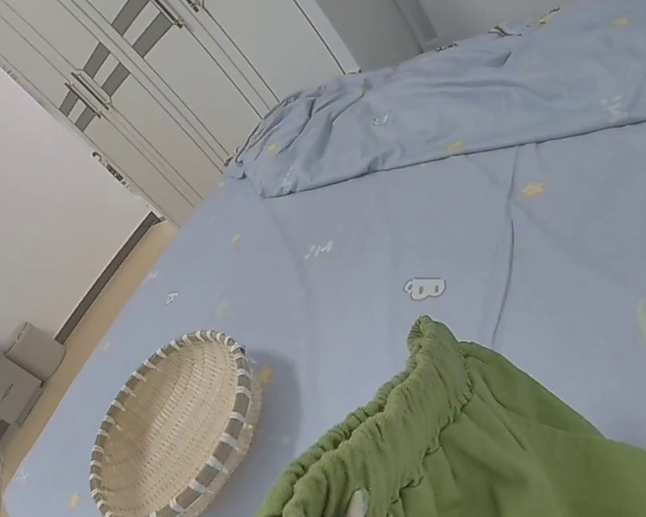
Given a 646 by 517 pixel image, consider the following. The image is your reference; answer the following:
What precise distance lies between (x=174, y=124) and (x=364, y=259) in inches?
56.08

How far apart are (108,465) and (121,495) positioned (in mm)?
58

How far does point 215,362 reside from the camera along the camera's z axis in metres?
0.540

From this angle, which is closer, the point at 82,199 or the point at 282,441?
the point at 282,441

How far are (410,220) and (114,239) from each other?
3.623 meters

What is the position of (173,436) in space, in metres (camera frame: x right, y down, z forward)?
(-0.216, 0.256, 0.512)

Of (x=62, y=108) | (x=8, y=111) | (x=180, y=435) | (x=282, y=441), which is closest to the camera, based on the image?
(x=282, y=441)

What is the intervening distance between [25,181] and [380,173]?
138.32 inches

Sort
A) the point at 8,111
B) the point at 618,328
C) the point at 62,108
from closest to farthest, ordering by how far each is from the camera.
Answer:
the point at 618,328 < the point at 62,108 < the point at 8,111

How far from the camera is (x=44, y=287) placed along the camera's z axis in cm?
306.8

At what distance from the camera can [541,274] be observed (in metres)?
0.396

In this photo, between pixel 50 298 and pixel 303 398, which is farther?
pixel 50 298

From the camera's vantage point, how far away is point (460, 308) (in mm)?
422

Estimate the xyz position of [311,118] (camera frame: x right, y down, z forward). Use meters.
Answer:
(-0.021, -0.343, 0.986)

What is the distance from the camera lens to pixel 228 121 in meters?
1.564

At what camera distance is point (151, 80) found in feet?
4.883

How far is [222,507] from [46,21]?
1913 millimetres

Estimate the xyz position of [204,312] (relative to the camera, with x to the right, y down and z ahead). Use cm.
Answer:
(-22.6, 10.1, 74.0)

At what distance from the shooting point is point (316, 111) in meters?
0.995

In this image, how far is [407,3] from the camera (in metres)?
1.425

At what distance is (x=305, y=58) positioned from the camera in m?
1.232

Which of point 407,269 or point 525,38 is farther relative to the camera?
point 525,38

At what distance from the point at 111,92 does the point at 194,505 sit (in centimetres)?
182.4
